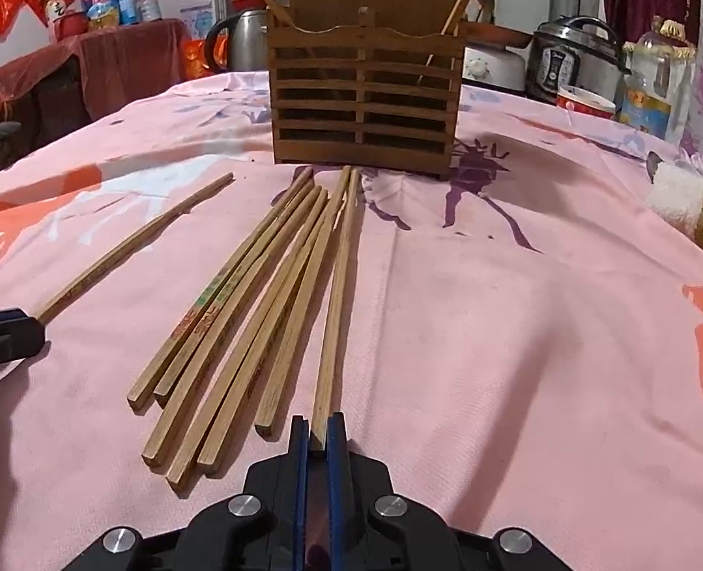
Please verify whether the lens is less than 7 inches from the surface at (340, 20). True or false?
False.
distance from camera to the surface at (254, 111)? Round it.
Approximately 18 inches.
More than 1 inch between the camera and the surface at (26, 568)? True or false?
True.
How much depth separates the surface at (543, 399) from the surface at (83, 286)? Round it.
Approximately 2 inches.
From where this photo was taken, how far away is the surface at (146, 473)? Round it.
Approximately 4 inches.
